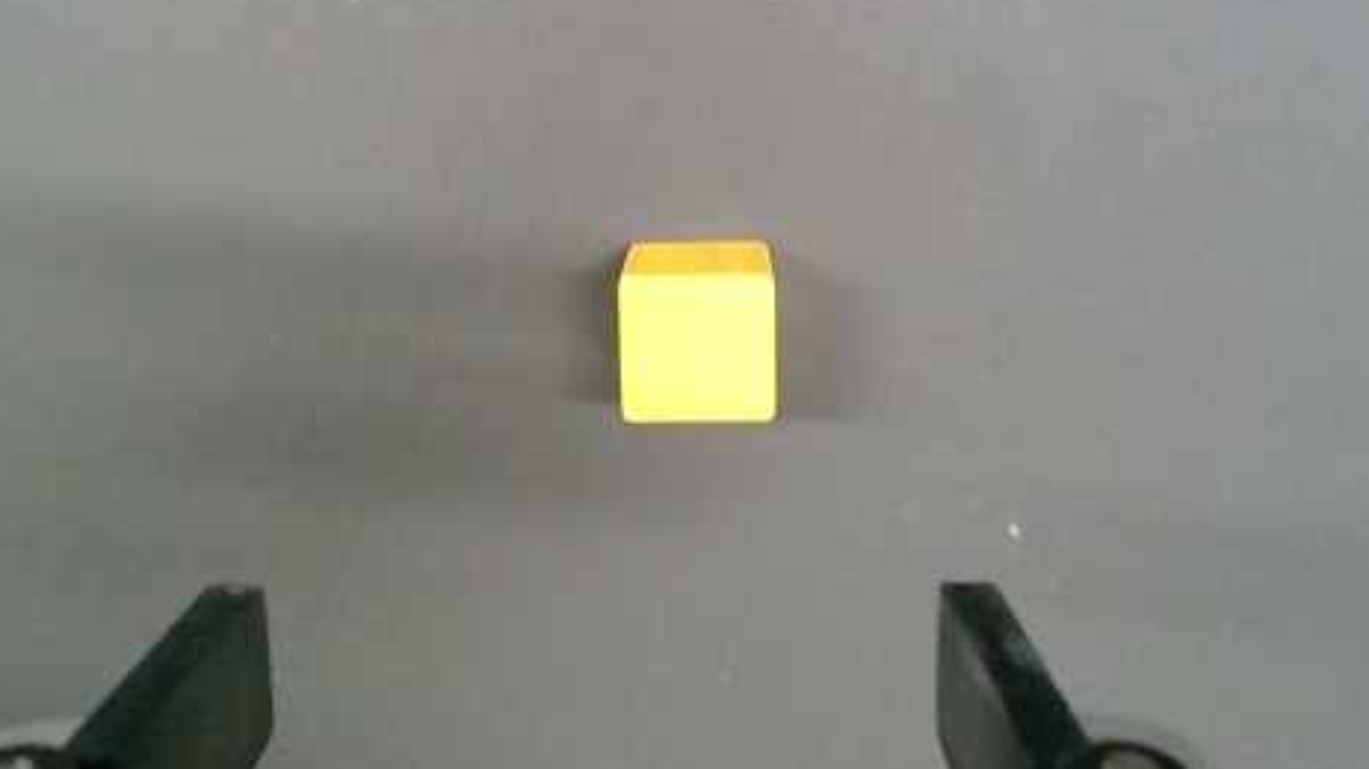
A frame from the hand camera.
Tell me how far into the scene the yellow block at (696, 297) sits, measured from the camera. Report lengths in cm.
Estimated at 36.7 cm.
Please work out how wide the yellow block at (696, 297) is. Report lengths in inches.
I'd put it at 2.0 in.
